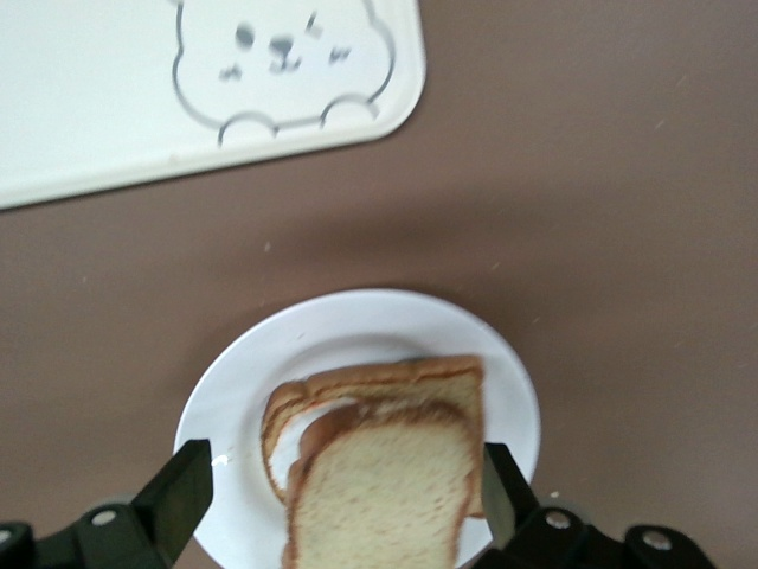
<question>Measure the gap from the fingertips to the white plate at [353, 326].</question>
<answer>10.8 cm</answer>
